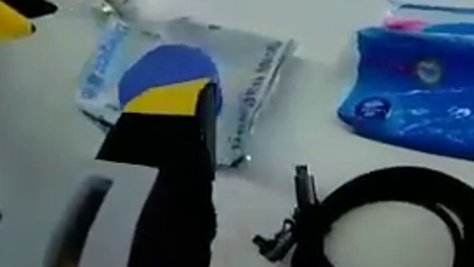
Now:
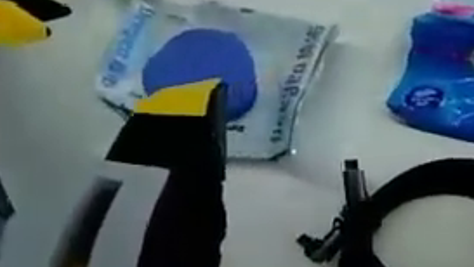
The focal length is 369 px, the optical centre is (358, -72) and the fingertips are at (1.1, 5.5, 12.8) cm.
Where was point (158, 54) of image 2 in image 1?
[133, 69]
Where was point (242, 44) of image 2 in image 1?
[208, 58]
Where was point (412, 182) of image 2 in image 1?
[361, 189]
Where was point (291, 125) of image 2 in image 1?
[248, 134]
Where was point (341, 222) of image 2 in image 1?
[292, 224]
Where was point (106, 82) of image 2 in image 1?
[85, 95]
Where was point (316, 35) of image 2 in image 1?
[275, 50]
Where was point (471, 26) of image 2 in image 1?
[418, 40]
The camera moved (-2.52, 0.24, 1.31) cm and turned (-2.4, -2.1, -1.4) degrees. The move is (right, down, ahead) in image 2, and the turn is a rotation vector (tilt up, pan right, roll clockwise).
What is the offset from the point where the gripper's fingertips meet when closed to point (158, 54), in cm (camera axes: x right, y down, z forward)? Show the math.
Same point in image 1: (133, 69)
Lens distortion: too large to triangulate
Depth ≈ 26.4 cm
Right of the camera ≈ -16.8 cm
Down from the camera ≈ 10.6 cm
Offset = (right, down, depth) - fingertips = (-16.8, 10.6, 26.4) - (1.1, 5.5, 12.8) = (-17.9, 5.1, 13.6) cm
Would closing now pinch that exact spot? no
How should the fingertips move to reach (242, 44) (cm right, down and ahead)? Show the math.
Same point in image 1: (208, 58)
Lens distortion: too large to triangulate
Depth ≈ 25.9 cm
Right of the camera ≈ -8.8 cm
Down from the camera ≈ 8.7 cm
Offset = (right, down, depth) - fingertips = (-8.8, 8.7, 25.9) - (1.1, 5.5, 12.8) = (-9.9, 3.2, 13.1) cm
Would closing now pinch that exact spot? no
